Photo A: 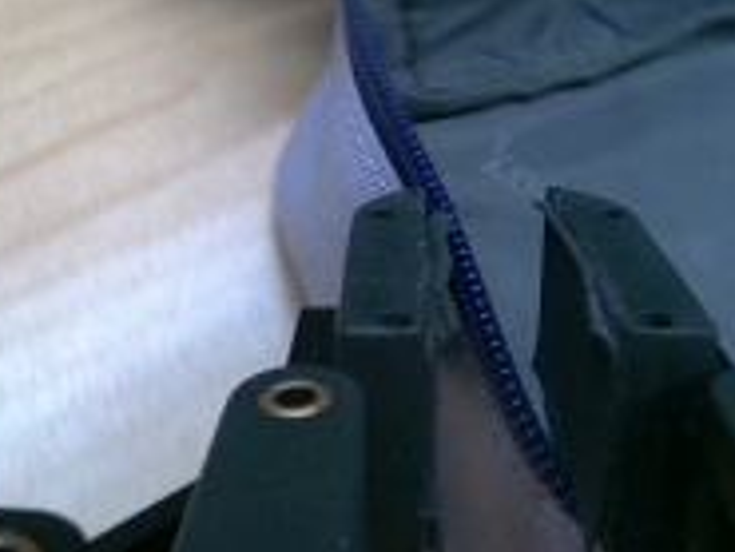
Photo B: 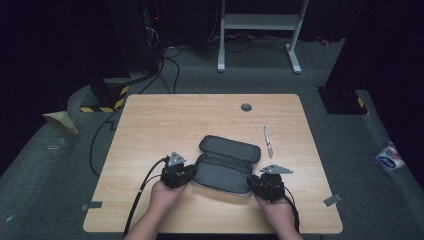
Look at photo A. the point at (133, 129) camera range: 6 inches
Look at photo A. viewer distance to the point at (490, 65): 7 inches
